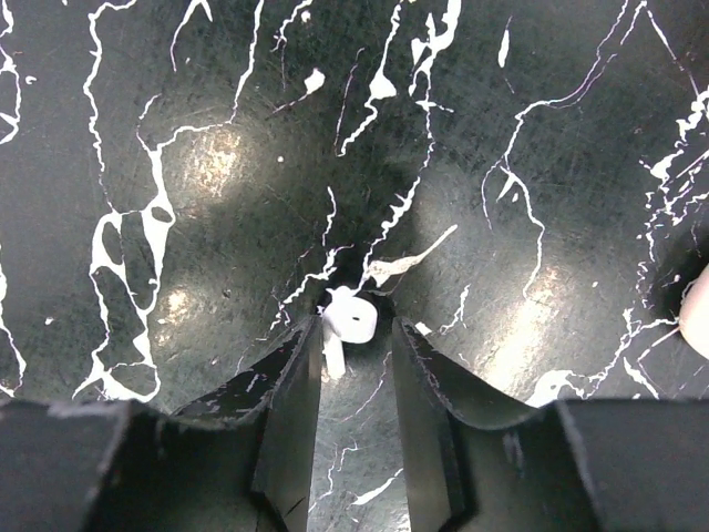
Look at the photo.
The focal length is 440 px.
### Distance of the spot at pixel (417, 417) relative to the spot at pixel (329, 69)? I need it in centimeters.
10.5cm

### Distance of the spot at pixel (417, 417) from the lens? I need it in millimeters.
90mm

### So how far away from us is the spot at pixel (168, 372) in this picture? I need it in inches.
6.2in

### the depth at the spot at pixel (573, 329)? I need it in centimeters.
15.8cm

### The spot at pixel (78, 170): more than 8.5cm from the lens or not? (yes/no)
yes

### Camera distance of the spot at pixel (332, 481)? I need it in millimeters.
172mm

